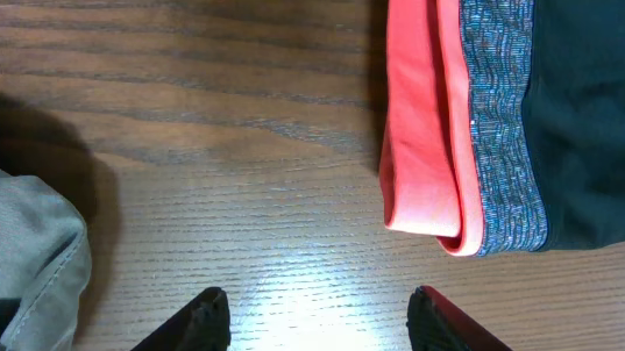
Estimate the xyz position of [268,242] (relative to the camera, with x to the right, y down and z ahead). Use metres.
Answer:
(-0.022, 0.033, 0.187)

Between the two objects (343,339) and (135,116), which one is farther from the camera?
(343,339)

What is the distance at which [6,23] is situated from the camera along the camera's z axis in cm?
15.8

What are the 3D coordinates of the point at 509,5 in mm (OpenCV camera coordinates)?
(83, -72, 155)

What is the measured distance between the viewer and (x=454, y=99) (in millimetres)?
152

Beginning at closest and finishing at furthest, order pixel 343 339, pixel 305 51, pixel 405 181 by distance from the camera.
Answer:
pixel 405 181 → pixel 305 51 → pixel 343 339

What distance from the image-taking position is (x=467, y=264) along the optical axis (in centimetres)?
20.2

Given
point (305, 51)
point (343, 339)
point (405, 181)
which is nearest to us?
point (405, 181)

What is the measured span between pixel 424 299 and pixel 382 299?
122mm

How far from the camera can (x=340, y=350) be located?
0.20m

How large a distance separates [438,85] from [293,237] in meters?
0.10

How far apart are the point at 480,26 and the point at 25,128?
7.85 inches

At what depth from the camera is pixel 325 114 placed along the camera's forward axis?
0.18 meters

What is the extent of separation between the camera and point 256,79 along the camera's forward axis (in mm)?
174

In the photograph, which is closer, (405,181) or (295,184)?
(405,181)

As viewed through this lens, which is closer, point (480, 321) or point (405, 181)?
point (405, 181)

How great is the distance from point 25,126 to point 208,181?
0.08 m

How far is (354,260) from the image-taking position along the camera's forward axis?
194 mm

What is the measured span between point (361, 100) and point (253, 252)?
9.1 centimetres

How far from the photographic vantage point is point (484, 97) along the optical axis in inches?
6.14

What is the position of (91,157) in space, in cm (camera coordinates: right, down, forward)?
(-9.9, -0.8, 17.1)

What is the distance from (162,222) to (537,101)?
0.19 meters

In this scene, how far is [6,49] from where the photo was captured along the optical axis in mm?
160
